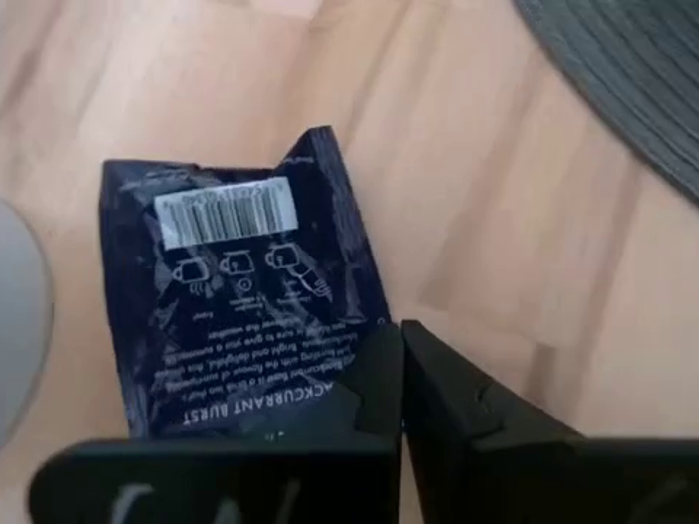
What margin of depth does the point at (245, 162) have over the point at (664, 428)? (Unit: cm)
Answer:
~2.7 centimetres
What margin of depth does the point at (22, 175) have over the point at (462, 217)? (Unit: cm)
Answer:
~2.4 centimetres
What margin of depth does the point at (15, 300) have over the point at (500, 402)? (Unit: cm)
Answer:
~3.4 centimetres
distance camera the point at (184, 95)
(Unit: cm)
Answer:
~10.7 centimetres
